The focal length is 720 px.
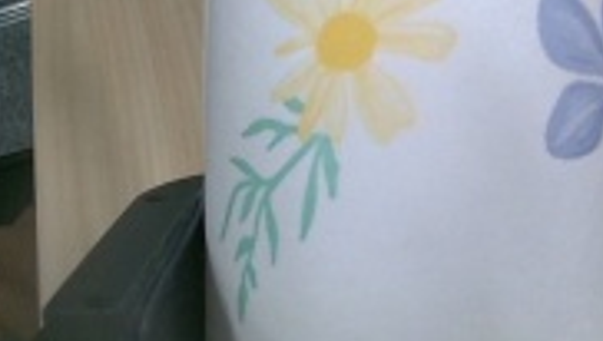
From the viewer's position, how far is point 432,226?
2.40 inches

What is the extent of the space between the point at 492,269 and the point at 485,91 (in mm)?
15

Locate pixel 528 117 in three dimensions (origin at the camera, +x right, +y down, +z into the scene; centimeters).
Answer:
(2.0, -0.5, 6.1)

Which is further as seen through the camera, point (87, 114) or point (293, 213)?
point (87, 114)

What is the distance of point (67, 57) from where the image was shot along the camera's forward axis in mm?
243

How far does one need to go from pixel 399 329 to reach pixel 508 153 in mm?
18

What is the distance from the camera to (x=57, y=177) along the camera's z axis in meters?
0.21

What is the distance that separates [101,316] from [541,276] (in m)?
0.04

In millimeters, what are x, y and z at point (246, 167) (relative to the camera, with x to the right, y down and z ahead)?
(-5, 0, 69)

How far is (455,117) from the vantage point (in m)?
0.06

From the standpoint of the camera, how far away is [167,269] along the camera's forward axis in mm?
73

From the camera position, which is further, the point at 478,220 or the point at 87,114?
the point at 87,114

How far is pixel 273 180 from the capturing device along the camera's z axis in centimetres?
6.7

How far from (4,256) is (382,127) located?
0.935 feet

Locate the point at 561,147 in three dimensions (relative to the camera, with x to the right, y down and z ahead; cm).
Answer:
(2.3, -0.2, 6.1)

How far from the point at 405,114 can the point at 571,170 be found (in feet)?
0.05

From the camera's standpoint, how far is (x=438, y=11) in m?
0.06

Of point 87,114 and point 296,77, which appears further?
point 87,114

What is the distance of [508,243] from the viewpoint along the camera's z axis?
6.1 centimetres

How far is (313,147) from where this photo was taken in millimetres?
64

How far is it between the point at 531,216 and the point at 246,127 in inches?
1.09
